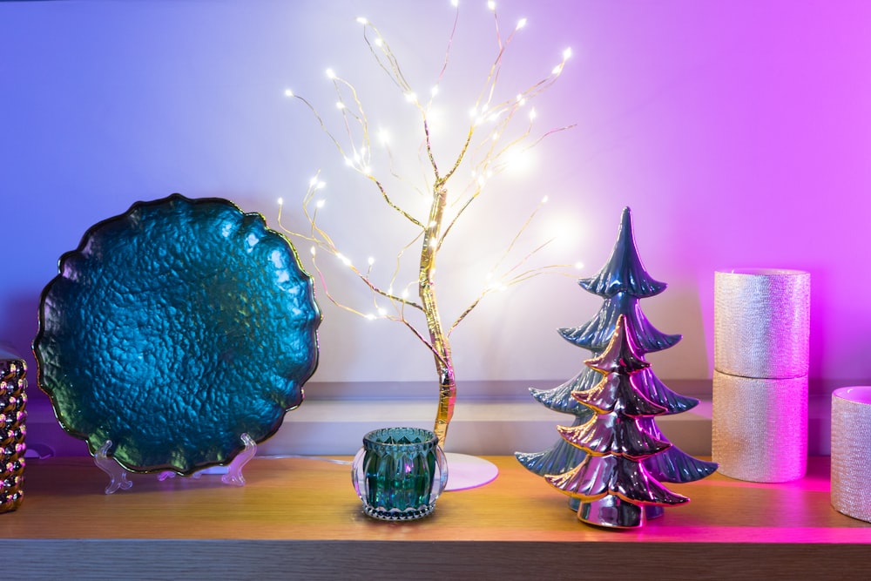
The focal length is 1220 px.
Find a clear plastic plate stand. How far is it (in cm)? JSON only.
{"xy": [225, 470], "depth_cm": 120.9}
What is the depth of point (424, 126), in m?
1.255
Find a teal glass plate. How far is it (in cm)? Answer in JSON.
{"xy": [177, 335], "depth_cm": 119.5}
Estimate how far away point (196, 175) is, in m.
1.283
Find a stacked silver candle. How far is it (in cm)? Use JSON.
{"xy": [761, 374], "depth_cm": 116.1}
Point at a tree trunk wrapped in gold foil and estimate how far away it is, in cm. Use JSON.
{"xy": [442, 201], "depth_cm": 119.1}
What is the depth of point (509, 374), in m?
1.292
